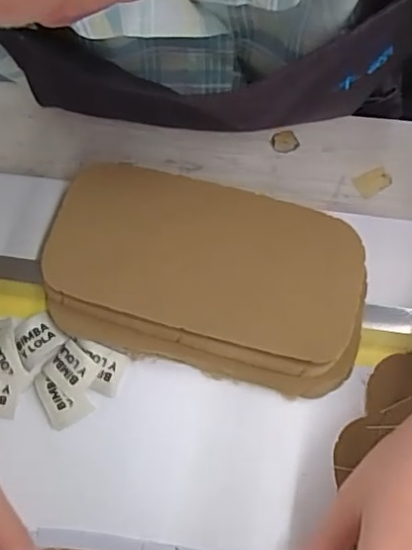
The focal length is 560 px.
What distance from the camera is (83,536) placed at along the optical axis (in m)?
0.338

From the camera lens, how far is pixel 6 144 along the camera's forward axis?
1.408 feet

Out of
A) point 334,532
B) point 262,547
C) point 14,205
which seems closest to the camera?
point 334,532

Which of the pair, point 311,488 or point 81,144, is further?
point 81,144

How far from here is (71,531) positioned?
1.110 feet

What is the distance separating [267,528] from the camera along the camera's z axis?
13.02 inches

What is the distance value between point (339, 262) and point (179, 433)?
0.473ft

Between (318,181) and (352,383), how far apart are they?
14.7cm

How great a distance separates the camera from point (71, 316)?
360 mm

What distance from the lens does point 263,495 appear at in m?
0.337

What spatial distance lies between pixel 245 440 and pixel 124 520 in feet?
0.284

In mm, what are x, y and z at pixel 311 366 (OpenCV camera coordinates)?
(62, 54, 333)

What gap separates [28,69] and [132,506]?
267 millimetres

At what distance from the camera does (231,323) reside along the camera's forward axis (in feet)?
1.094

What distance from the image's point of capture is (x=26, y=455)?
1.154 ft

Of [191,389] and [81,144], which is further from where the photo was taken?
[81,144]

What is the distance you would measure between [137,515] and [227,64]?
0.894 feet

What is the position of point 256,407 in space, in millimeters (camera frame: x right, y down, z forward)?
(31, 83, 353)

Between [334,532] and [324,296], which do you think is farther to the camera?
[324,296]

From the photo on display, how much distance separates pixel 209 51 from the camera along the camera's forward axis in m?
0.324

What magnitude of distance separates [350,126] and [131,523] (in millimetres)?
311

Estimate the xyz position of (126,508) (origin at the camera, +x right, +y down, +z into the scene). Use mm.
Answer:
(-48, 141, 340)

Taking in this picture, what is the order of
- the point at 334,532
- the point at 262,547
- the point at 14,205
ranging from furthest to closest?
the point at 14,205 > the point at 262,547 > the point at 334,532
